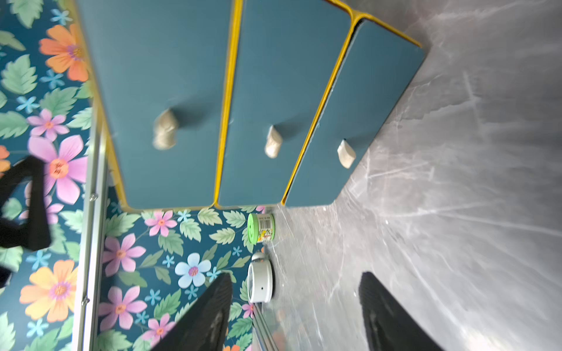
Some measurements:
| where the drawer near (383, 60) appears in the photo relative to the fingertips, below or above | Above. |
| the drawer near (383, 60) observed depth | 15.2 cm. |
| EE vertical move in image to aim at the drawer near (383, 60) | Up. |
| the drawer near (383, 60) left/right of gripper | Right. |
